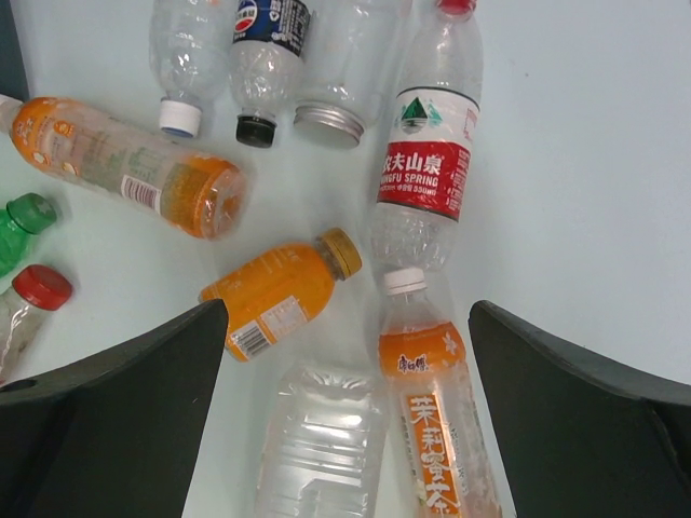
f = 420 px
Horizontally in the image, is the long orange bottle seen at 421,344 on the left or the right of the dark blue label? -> right
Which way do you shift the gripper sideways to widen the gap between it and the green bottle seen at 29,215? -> right
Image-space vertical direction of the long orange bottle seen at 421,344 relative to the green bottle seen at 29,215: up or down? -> down
